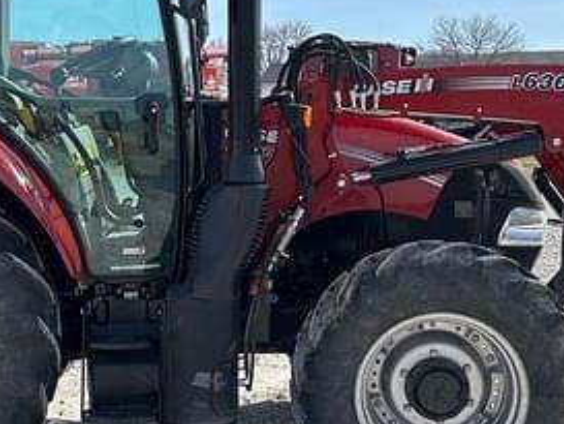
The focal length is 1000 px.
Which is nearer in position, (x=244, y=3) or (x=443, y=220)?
(x=244, y=3)

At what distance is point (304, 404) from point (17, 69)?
1.71 metres

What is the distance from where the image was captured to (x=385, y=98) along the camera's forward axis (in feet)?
14.3

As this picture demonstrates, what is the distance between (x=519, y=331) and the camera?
12.2 ft

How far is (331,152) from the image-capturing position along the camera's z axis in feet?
14.1

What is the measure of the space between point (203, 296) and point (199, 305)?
37 millimetres

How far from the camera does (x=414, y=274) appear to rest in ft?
12.2

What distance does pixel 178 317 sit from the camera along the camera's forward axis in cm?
384

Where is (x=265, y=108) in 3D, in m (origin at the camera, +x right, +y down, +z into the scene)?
(-0.07, -0.44, 4.33)

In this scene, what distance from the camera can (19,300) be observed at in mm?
3536

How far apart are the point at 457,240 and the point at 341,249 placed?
0.51 meters

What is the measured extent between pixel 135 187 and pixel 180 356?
717 mm

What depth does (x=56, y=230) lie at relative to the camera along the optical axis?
376 centimetres

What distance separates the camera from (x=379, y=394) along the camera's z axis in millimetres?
3792

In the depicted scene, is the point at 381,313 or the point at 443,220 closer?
the point at 381,313

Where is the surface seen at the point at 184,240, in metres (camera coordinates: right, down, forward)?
(-0.40, 0.12, 4.08)

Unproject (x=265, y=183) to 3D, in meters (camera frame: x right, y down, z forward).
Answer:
(-0.07, -0.11, 3.98)

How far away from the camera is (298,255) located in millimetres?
4483

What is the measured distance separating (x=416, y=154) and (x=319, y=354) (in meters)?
1.02

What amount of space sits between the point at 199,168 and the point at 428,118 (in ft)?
3.42
